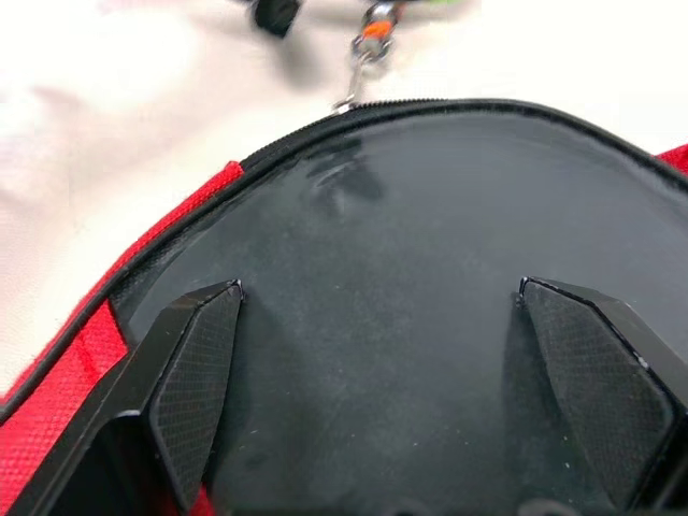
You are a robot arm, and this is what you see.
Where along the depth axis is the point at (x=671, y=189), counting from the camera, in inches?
5.4in.
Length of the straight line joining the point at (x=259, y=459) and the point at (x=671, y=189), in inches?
5.9in.
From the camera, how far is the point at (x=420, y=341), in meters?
0.102m.
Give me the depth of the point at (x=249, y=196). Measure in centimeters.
11.8cm.
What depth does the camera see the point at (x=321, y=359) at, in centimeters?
9.9cm.
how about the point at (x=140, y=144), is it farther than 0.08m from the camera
Yes.
